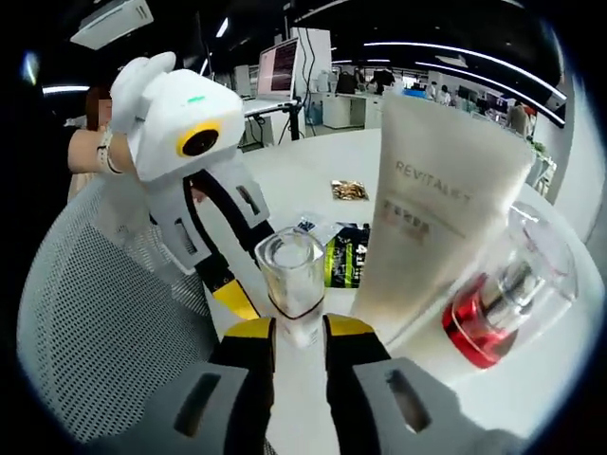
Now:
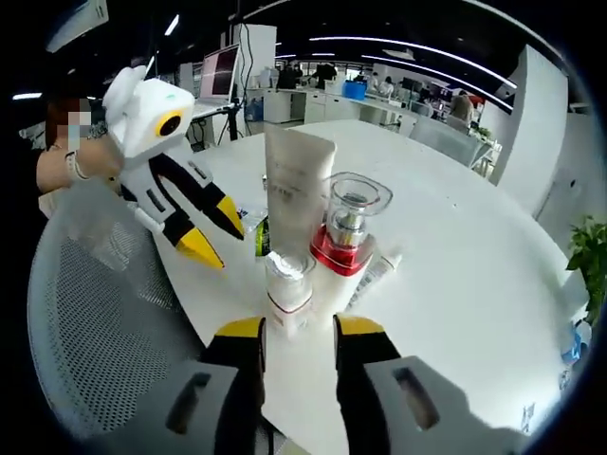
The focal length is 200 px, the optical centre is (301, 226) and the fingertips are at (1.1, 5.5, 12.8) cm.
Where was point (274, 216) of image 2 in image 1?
[378, 253]
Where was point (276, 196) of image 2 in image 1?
[396, 224]
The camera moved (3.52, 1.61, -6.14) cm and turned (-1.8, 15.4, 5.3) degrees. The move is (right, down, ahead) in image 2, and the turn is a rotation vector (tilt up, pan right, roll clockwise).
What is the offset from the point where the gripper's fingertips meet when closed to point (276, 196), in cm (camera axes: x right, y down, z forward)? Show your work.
In image 1: (396, 224)
Lens distortion: small
With the camera's turn undone = (396, 224) rotated by (1.8, -15.4, -5.3) degrees = (336, 212)
Disparity in x = 336 − 276 = 60 px
Pixels from centre = 336 − 301 = 35 px
Depth = (focal length × move right − pixels from centre × move ahead) ÷ disparity = (200 × 3.52 − 35 × (-6.14)) ÷ 60 = (704 − (-214.9)) ÷ 60 = 918.9 ÷ 60 = 15.3 cm
Right of the camera = (x − centre x) × depth ÷ focal length = (276 − 301) × 15.3 ÷ 200 = -1.9 cm
Down from the camera = (y − centre y) × depth ÷ focal length = (196 − 226) × 15.3 ÷ 200 = -2.3 cm
From the fingertips = (right, down, depth) − fingertips = (-1.9, -2.3, 15.3) − (1.1, 5.5, 12.8) = (-3.0, -7.8, 2.5) cm
Between the fingers? no
